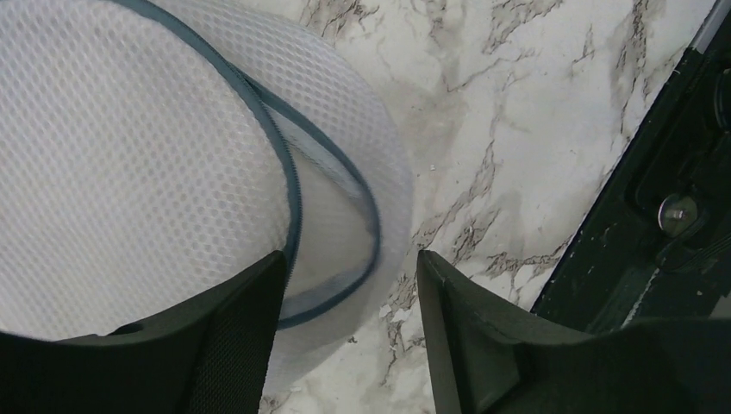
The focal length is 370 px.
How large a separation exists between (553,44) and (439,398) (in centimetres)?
21.5

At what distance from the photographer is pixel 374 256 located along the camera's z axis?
21.0 cm

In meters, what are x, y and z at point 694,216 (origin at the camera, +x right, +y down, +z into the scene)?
(0.218, 0.003, 0.247)

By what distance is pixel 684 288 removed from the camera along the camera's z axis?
0.829ft

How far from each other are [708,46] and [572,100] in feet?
0.34

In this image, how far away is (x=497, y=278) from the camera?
0.23 metres

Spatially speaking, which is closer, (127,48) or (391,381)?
(127,48)

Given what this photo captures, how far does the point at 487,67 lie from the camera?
0.22 meters

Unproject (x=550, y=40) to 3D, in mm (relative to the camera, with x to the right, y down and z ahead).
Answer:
(110, -104, 224)

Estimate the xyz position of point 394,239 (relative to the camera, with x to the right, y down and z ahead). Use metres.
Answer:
(0.014, 0.016, 0.212)

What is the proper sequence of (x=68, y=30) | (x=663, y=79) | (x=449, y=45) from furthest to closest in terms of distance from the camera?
(x=663, y=79)
(x=449, y=45)
(x=68, y=30)

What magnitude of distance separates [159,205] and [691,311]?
33.8cm

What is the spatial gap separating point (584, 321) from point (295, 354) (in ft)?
0.61

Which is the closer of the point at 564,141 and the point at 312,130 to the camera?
the point at 312,130

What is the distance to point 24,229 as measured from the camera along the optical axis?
0.16 m

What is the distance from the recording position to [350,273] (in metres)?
0.20

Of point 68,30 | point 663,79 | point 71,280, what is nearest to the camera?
point 68,30

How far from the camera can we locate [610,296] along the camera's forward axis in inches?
9.65

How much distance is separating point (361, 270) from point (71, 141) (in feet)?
0.49

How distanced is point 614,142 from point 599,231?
58 mm

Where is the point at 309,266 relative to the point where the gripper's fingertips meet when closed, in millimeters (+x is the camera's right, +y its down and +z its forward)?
(-23, 10, 45)

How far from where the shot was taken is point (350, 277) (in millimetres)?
204

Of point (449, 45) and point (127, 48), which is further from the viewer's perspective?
point (449, 45)

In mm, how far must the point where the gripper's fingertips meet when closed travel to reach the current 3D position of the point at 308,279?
54

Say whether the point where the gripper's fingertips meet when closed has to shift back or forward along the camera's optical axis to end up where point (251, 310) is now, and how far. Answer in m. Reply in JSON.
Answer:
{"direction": "back", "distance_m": 0.047}

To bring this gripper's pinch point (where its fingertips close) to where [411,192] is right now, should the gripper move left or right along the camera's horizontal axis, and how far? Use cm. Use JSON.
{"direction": "right", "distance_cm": 3.2}

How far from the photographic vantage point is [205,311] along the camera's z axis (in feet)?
0.28
